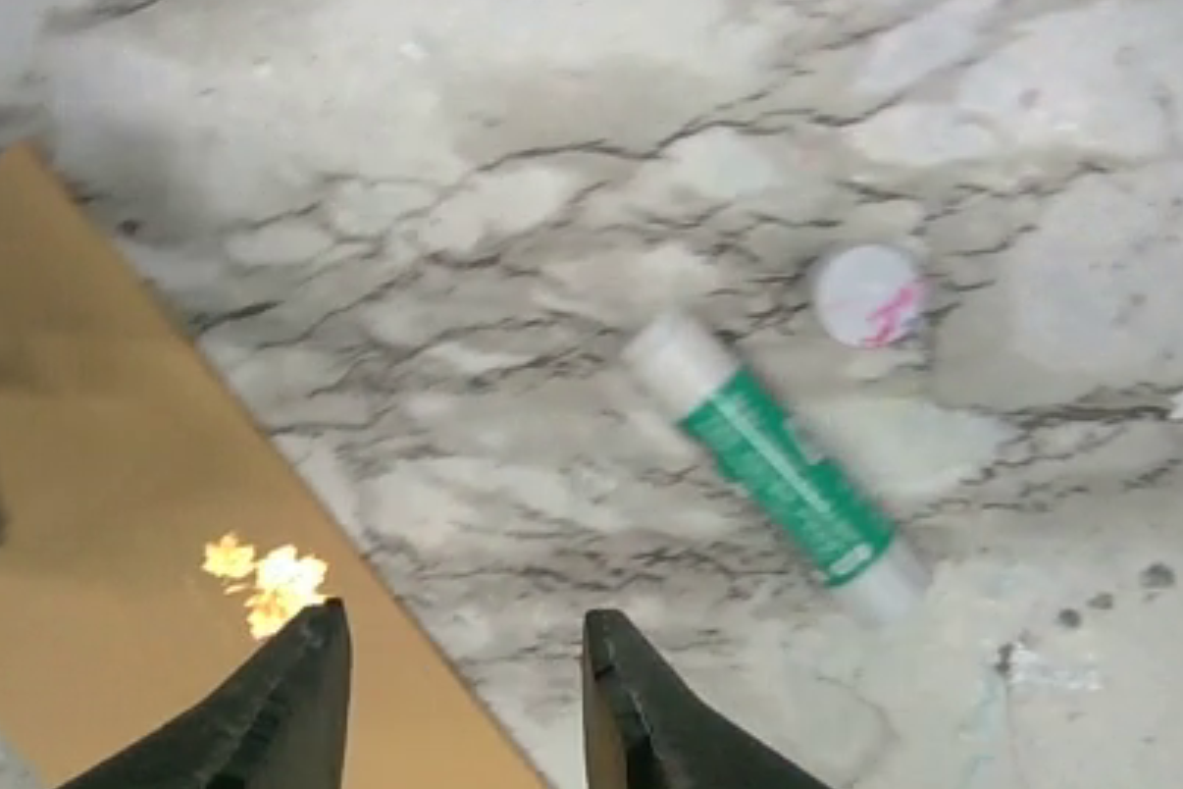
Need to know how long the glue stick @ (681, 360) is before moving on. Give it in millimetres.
Approximately 78 mm.

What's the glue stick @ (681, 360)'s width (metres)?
Close to 0.015 m.

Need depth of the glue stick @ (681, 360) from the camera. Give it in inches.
Looks like 9.2 in.

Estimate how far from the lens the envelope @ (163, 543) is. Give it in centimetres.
About 27.5 cm.

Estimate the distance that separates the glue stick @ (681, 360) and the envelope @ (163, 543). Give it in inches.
Around 5.1 in.

